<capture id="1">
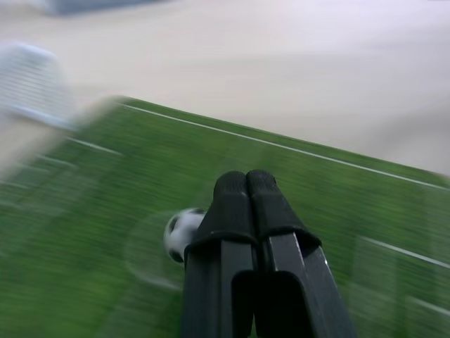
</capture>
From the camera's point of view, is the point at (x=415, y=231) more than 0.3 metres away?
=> no
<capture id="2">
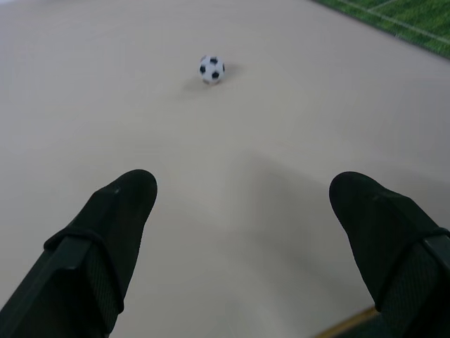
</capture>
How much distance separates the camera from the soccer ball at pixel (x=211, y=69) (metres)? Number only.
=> 0.249
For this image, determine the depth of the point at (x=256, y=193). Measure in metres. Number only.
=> 0.152
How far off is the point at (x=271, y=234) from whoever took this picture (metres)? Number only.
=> 0.125
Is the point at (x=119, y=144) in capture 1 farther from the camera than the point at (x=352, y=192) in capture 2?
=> yes
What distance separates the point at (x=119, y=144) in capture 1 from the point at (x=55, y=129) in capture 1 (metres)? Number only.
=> 0.056
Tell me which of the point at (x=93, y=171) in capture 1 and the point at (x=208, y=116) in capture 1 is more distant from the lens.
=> point at (x=208, y=116) in capture 1
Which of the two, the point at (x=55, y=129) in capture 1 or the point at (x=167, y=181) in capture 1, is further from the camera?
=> point at (x=55, y=129) in capture 1
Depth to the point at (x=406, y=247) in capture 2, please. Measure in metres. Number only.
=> 0.064
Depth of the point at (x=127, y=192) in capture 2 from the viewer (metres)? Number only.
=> 0.080
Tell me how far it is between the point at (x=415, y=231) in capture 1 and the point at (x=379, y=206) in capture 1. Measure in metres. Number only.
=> 0.019
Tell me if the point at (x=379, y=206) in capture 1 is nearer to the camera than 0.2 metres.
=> yes
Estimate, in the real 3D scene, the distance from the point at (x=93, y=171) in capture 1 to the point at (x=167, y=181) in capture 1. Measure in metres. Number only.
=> 0.048
